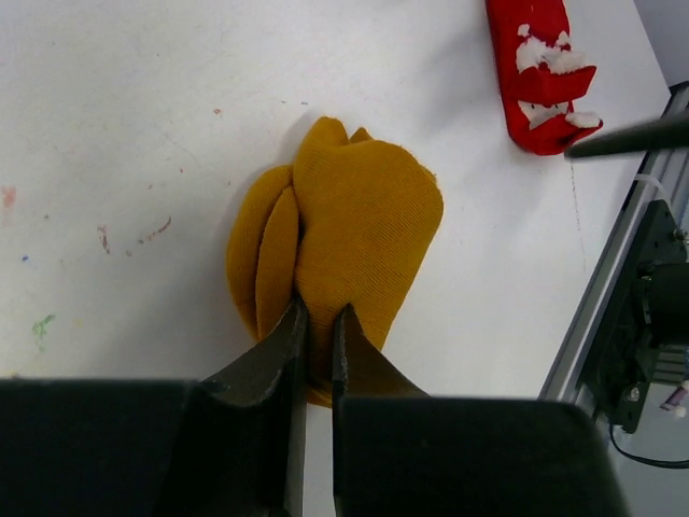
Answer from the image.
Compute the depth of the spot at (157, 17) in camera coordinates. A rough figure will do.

6 inches

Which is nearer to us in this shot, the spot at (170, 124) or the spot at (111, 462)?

the spot at (111, 462)

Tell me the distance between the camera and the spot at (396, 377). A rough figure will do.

3 inches

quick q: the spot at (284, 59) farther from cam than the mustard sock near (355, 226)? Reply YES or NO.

YES

